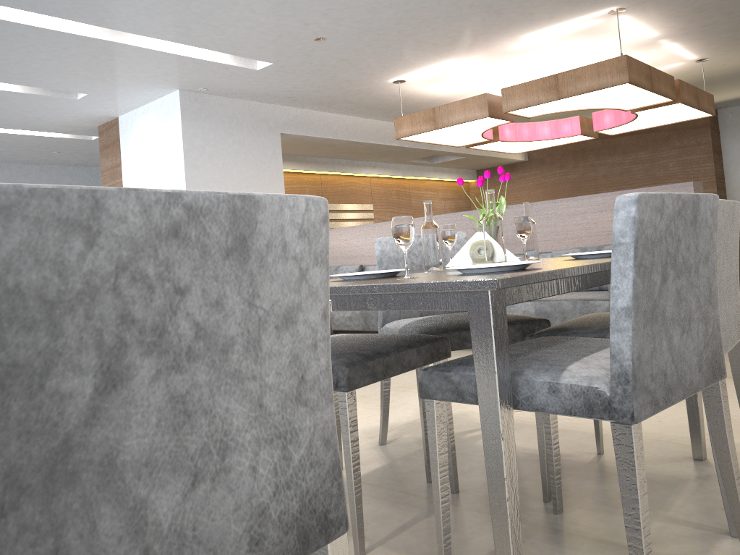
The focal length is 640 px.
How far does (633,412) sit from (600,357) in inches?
7.4

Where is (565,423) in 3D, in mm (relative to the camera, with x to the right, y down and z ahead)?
(742, 552, 2479)

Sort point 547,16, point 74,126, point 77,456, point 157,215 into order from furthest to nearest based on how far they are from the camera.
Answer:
1. point 74,126
2. point 547,16
3. point 157,215
4. point 77,456

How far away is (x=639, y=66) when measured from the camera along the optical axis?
16.8ft

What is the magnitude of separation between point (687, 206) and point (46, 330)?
1102mm

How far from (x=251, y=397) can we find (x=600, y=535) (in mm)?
1221

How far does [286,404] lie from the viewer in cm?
67

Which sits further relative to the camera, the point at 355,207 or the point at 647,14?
the point at 355,207

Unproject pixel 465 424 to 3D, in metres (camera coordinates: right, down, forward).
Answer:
(0.38, 0.58, 2.59)

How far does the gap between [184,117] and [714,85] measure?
6477 mm

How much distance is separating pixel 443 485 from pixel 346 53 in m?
4.78

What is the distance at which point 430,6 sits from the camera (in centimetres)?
458

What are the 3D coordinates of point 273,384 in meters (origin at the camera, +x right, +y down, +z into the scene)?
(-0.10, 0.11, 0.65)

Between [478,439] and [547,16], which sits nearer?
[478,439]

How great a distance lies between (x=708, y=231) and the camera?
1259 mm

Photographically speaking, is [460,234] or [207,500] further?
[460,234]

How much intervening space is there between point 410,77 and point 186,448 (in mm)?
6298

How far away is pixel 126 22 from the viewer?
4.44 metres

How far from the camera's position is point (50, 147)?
27.7 feet

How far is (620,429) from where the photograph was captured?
3.55ft

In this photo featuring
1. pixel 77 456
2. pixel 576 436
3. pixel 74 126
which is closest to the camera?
pixel 77 456

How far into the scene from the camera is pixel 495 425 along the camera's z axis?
115 centimetres

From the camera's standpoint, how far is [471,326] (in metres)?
1.17
